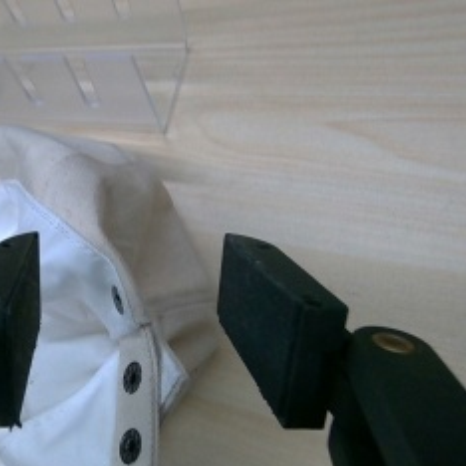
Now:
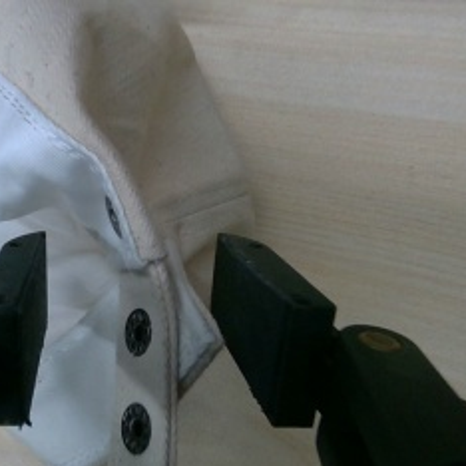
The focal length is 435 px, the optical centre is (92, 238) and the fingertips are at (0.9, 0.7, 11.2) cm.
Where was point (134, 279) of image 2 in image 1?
[131, 341]
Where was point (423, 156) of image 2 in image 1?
[336, 278]
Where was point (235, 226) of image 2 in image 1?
[202, 323]
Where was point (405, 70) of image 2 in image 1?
[317, 219]
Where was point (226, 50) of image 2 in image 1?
[194, 200]
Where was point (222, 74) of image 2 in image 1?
[192, 216]
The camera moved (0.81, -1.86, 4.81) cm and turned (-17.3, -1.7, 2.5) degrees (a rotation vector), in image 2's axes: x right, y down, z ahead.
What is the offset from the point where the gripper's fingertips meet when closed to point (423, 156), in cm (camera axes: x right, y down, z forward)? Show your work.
In image 1: (336, 278)
Lens distortion: small
Without the rotation = (336, 278) rotated by (17.3, 1.7, -2.5) degrees = (358, 133)
Disparity in x = 358 - 423 = -65 px
Pixels from centre = 358 - 92 = 266 px
Depth = (focal length · move right - pixels from centre · move ahead) / disparity = (435 · 0.81 - 266 · 4.81) / (-65) = (352.35 - 1279.46) / (-65) = -927.11 / (-65) = 14.3 cm
Right of the camera = (x - centre x) · depth / focal length = (423 - 92) · 14.3 / 435 = 10.9 cm
Down from the camera = (y - centre y) · depth / focal length = (156 - 238) · 14.3 / 435 = -2.7 cm
Offset = (right, down, depth) - fingertips = (10.9, -2.7, 14.3) - (0.9, 0.7, 11.2) = (10.0, -3.4, 3.1) cm
Would the fingertips close on that exact spot? no
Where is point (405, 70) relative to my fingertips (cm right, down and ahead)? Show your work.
In image 1: (317, 219)
Lens distortion: small
Without the rotation = (317, 219) rotated by (17.3, 1.7, -2.5) degrees = (345, 69)
Disparity in x = 345 - 405 = -60 px
Pixels from centre = 345 - 92 = 253 px
Depth = (focal length · move right - pixels from centre · move ahead) / disparity = (435 · 0.81 - 253 · 4.81) / (-60) = (352.35 - 1216.93) / (-60) = -864.58 / (-60) = 14.4 cm
Right of the camera ≈ 10.5 cm
Down from the camera ≈ -5.7 cm
Offset = (right, down, depth) - fingertips = (10.5, -5.7, 14.4) - (0.9, 0.7, 11.2) = (9.6, -6.4, 3.2) cm
Would the fingertips close on that exact spot? no
